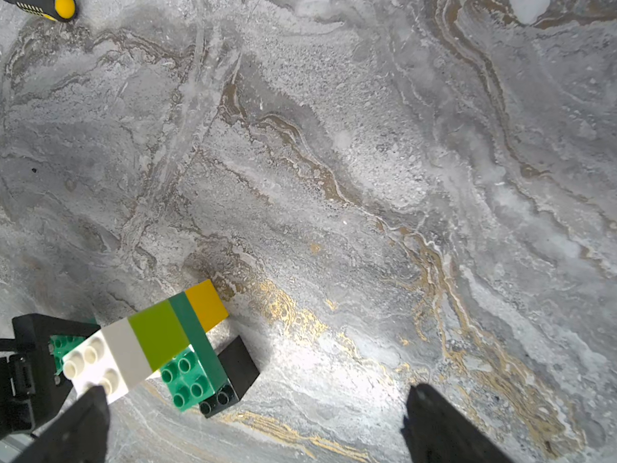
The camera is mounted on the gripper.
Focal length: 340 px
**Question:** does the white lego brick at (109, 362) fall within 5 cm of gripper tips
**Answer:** no

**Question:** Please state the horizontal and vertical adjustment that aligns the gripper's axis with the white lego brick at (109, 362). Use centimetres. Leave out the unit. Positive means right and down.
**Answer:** (-7.7, 5.1)

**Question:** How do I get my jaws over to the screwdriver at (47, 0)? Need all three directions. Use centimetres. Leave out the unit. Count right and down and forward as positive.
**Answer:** (-18.6, -10.6, 27.2)

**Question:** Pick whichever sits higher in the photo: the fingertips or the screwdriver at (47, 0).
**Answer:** the screwdriver at (47, 0)

